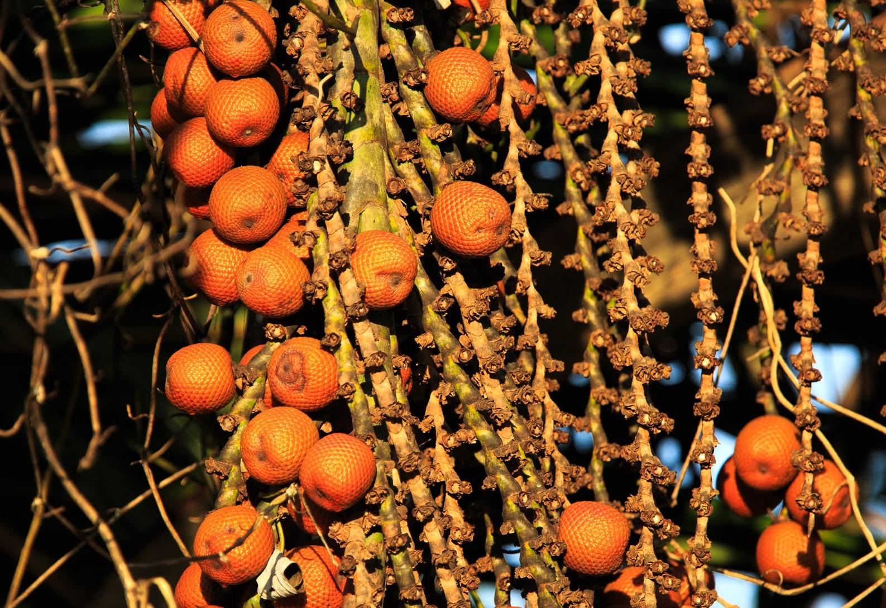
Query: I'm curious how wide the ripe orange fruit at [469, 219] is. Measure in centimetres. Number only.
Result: 4.0
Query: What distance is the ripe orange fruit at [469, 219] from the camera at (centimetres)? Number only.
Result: 83.3
